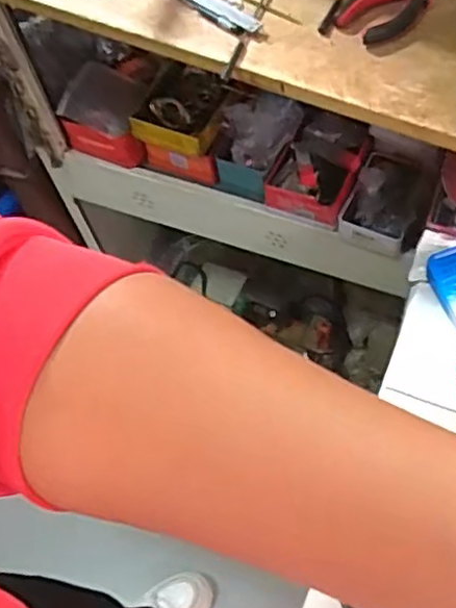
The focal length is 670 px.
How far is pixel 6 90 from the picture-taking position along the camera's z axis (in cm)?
85.2

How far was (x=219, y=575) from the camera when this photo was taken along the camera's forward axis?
1.206 metres

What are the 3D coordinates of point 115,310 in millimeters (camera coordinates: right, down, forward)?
(-29, 2, 198)

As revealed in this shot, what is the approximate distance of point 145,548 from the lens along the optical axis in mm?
1177

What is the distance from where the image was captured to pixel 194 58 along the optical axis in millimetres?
587

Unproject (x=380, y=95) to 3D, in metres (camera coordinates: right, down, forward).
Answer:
(0.129, -0.173, 0.542)

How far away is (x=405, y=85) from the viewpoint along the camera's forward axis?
1.760ft

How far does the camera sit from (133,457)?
190 mm

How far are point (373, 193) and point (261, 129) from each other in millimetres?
160

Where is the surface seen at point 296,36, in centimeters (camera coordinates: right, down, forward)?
(6.4, -23.4, 58.8)

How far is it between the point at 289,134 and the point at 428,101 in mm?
340

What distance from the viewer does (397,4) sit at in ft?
1.932

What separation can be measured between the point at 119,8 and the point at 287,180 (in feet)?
0.974

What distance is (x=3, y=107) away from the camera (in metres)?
0.877

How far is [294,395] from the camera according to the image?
174mm
